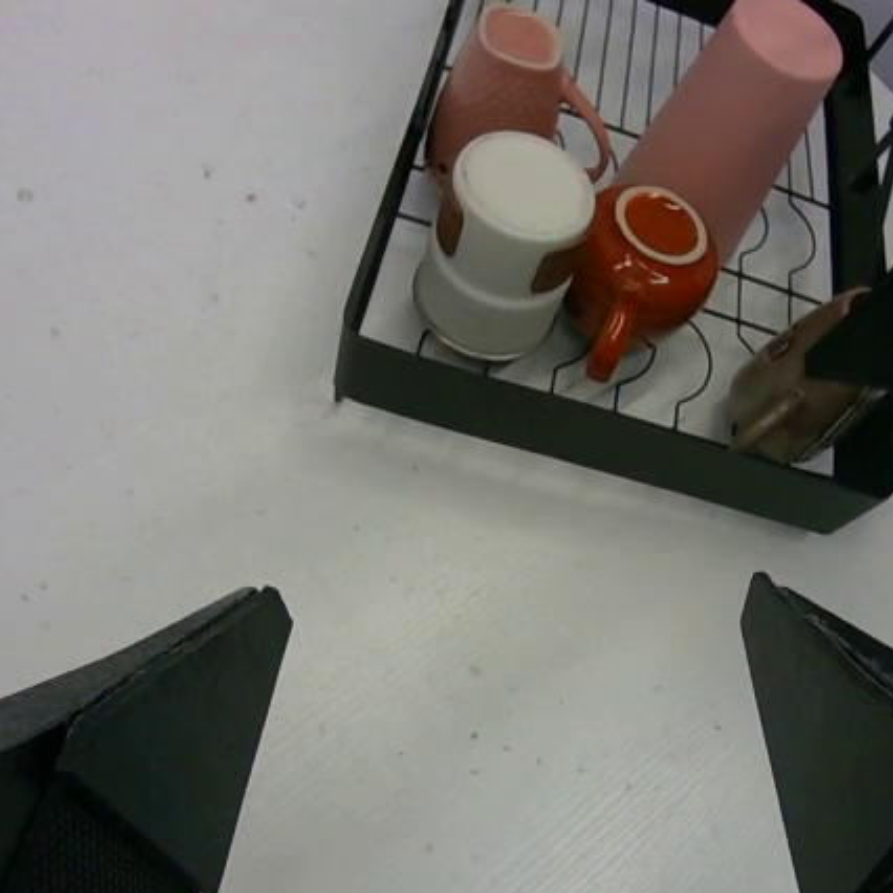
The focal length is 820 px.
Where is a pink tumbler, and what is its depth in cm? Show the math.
Pixel: (720, 141)
Endpoints: (683, 76), (792, 151)
Apparent size = sqrt((792 - 683)**2 + (151 - 76)**2) = 132 px
Real size ~ 6.8 cm
Depth = focal length * real size / apparent size = 820 * 6.8 / 132 = 42.2 cm
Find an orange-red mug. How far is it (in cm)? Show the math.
Pixel: (646, 273)
Endpoints: (617, 365), (671, 193)
Apparent size = sqrt((671 - 617)**2 + (365 - 193)**2) = 180 px
Real size ~ 9.5 cm
Depth = focal length * real size / apparent size = 820 * 9.5 / 180 = 43.3 cm
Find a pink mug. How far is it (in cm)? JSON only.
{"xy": [510, 82], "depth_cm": 39.0}
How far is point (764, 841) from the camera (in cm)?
38.8
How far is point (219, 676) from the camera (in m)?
0.122
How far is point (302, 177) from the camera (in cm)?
46.2
